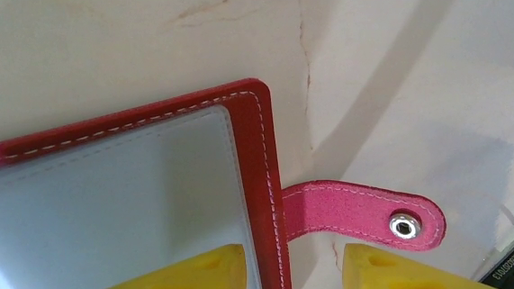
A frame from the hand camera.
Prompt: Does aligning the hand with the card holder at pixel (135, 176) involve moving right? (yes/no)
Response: No.

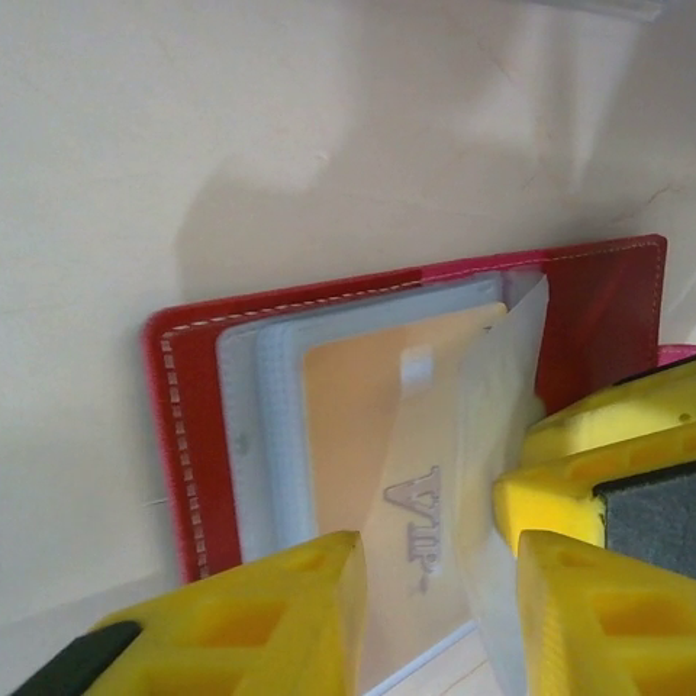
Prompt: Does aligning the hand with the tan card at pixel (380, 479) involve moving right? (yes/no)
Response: No.

